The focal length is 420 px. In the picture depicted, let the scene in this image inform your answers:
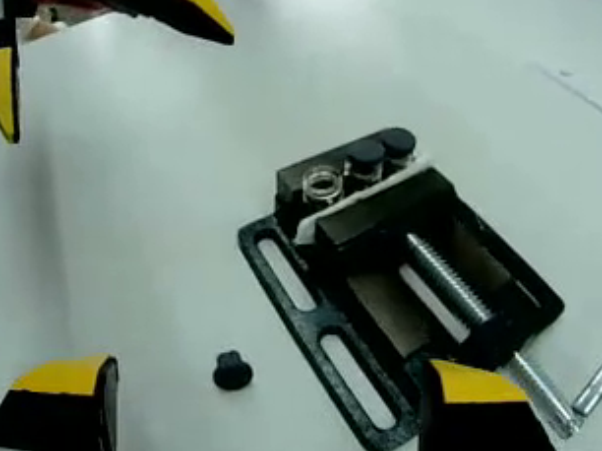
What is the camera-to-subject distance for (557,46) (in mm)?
437

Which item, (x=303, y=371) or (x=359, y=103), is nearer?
(x=303, y=371)

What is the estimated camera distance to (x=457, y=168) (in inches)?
11.20

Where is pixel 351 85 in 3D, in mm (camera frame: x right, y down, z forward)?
(47, -125, 360)

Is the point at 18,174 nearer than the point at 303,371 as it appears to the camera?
No

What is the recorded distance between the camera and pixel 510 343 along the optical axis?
158mm

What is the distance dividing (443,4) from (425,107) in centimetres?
29.3

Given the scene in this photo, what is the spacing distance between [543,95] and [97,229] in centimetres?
41.2

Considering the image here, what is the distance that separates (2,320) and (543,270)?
32.8 centimetres

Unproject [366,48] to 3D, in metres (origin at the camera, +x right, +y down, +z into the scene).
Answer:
(0.074, -0.185, 0.412)

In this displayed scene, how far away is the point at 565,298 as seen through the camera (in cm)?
21.1

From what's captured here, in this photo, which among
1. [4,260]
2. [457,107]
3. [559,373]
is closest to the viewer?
[559,373]

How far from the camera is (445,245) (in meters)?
0.21

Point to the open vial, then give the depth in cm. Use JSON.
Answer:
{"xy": [323, 182], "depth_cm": 21.4}

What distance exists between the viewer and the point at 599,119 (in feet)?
1.07

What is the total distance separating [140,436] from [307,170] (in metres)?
0.16

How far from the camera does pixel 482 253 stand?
0.21 m

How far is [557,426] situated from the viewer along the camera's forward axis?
0.15 m
